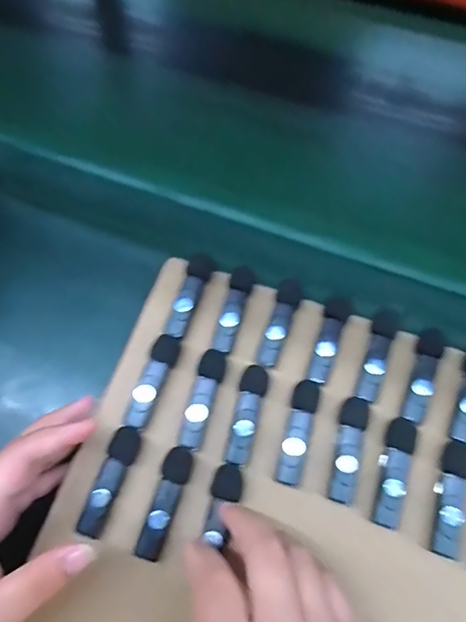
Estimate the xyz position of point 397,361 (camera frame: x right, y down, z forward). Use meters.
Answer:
(0.111, 0.034, 0.306)

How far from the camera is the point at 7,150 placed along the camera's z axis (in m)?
0.387

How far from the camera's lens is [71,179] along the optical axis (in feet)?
1.266

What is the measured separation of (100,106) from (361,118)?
1.686ft

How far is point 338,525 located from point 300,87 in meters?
0.719

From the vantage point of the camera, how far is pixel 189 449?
0.283 m

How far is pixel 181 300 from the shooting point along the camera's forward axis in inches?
12.36

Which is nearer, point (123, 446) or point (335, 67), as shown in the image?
point (123, 446)

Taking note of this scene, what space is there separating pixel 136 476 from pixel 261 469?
3.14 inches

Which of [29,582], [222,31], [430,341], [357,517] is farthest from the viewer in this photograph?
[222,31]

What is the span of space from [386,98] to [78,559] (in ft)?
2.394

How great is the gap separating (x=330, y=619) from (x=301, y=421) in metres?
0.106

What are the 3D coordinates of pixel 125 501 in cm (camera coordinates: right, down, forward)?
(-6.7, 11.9, 28.4)

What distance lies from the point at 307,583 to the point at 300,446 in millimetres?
77

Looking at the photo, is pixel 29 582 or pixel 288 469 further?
pixel 288 469

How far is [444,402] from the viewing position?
0.978ft

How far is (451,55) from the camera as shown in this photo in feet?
2.033

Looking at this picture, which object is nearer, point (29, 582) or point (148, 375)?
point (29, 582)

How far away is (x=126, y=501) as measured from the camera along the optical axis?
28.4 cm

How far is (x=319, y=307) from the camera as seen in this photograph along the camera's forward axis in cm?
31.8

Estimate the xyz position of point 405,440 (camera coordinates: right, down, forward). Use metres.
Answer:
(0.107, 0.080, 0.282)

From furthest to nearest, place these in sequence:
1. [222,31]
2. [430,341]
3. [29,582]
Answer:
[222,31]
[430,341]
[29,582]

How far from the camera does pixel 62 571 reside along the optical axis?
226mm
